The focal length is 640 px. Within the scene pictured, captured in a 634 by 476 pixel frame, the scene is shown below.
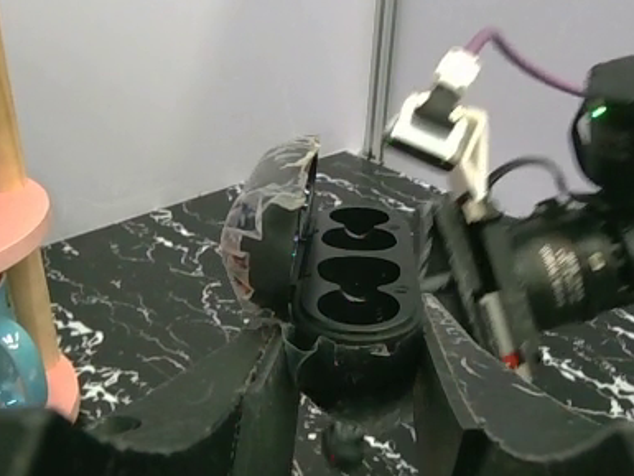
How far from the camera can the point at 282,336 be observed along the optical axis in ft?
0.37

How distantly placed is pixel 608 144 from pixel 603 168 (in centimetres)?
1.4

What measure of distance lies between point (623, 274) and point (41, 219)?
36.7cm

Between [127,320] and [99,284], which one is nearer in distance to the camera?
[127,320]

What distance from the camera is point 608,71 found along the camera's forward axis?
285 mm

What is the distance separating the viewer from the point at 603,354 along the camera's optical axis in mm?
644

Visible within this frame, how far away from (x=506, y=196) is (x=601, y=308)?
714 millimetres

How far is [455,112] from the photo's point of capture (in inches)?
12.30

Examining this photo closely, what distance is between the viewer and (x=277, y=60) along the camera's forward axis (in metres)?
0.95

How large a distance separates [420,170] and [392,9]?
10.53 inches

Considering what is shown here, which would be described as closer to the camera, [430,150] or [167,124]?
[430,150]

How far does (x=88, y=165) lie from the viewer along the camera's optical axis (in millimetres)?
802

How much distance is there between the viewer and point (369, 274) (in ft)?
0.44

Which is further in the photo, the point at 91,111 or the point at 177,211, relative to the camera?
the point at 177,211

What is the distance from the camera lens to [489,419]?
3.03 inches

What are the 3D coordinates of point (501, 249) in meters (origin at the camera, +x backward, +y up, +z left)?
(-0.292, -0.005, -0.085)

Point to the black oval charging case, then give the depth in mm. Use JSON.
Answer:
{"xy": [361, 272], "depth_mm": 133}

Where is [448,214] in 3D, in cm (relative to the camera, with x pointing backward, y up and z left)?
(-30.1, 1.1, -6.3)
